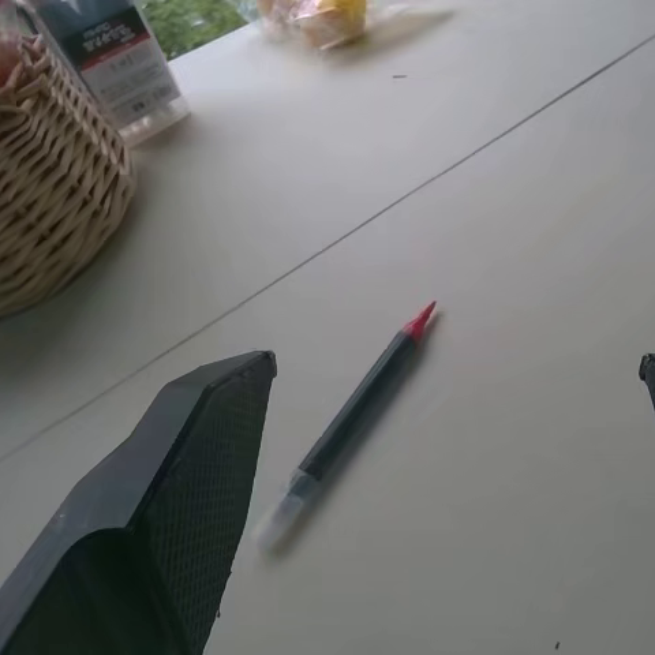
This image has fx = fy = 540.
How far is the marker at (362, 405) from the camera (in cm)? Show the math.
Real span ≈ 12.0 cm
Endpoints: (259, 545), (434, 308)
Span in the image = sqrt((434 - 259)^2 + (545 - 308)^2) = 295 px
Depth = focal length * real span / span in the image = 540 * 12.0 / 295 = 22.0 cm
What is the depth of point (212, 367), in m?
0.087
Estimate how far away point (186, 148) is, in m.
0.391
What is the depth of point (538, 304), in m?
0.235
